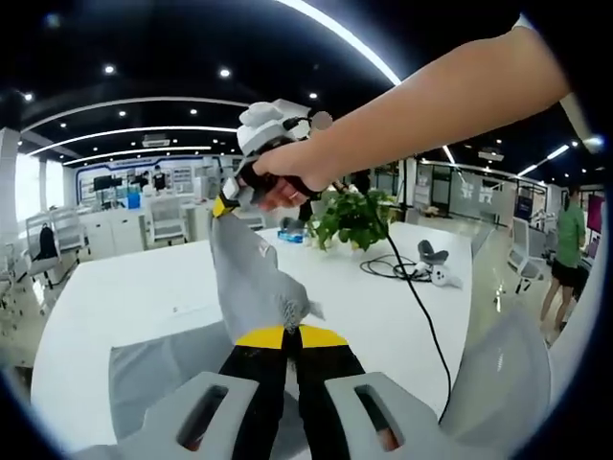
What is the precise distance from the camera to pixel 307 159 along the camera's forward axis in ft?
0.714

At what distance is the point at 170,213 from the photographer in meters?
2.246

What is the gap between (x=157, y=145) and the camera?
15.552ft

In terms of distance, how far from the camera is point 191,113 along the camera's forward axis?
3.592 m

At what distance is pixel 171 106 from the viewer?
3.019 meters

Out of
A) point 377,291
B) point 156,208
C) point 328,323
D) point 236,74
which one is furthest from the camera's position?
point 236,74

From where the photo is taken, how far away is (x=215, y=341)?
1.201ft

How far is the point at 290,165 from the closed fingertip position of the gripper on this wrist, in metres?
0.173

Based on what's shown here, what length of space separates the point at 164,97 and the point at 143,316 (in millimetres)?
4024

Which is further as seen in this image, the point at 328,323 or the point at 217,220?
the point at 328,323

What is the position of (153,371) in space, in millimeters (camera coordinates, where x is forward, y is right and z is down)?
(241, -278, 261)

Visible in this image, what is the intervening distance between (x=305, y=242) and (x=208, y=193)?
9.191ft

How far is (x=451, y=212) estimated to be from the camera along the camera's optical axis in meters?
5.128

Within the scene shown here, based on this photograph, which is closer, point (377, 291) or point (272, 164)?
point (272, 164)

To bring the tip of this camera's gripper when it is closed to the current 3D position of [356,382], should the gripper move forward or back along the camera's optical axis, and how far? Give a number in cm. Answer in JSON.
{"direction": "back", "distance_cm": 6.6}

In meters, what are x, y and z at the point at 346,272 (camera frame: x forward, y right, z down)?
(0.747, 0.174, 0.145)

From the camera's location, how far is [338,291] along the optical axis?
1.992ft

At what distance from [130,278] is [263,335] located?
2.537 ft

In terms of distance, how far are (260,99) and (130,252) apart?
3.507m

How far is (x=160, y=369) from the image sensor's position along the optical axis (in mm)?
252

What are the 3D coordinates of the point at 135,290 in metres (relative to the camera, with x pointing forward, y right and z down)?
(0.485, -0.540, 0.186)

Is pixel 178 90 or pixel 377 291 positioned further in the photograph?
pixel 178 90

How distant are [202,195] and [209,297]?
316.2cm

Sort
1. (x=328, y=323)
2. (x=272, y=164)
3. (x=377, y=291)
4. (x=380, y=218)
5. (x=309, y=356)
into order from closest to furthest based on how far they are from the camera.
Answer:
(x=309, y=356)
(x=272, y=164)
(x=328, y=323)
(x=377, y=291)
(x=380, y=218)

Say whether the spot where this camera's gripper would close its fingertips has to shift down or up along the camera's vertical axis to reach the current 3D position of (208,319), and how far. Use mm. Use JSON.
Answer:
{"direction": "down", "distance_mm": 160}

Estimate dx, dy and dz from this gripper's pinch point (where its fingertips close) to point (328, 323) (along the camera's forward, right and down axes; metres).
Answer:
(0.333, 0.070, 0.166)

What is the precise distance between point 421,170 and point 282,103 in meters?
5.168
